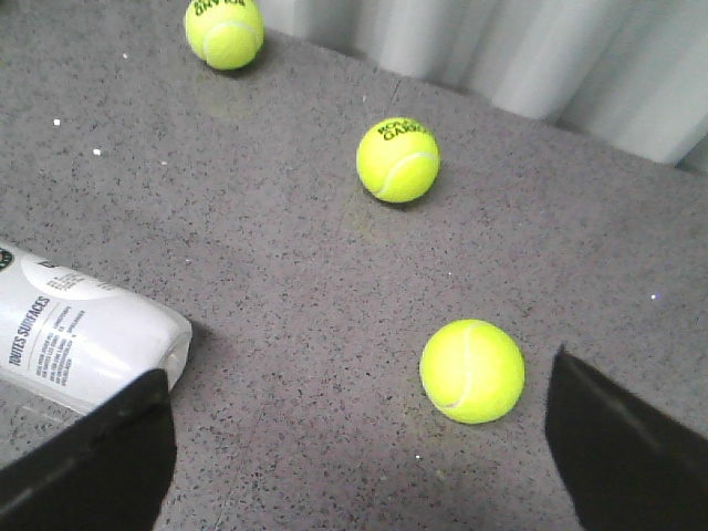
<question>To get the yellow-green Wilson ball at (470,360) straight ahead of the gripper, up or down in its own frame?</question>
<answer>down</answer>
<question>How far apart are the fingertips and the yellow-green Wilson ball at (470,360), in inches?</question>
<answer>9.2 inches</answer>
